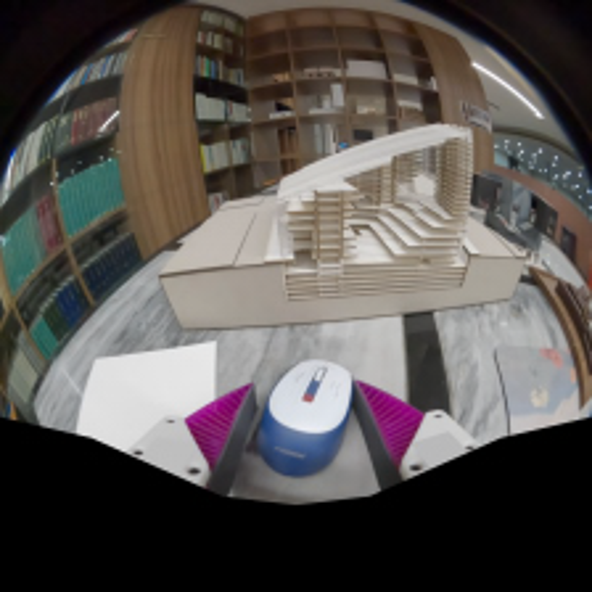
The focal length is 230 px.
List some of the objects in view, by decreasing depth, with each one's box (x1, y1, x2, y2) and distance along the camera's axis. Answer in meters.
wooden bookshelf: [196, 5, 267, 201], 2.055 m
white architectural model: [161, 124, 526, 328], 0.287 m
white paper sheet: [77, 341, 217, 452], 0.190 m

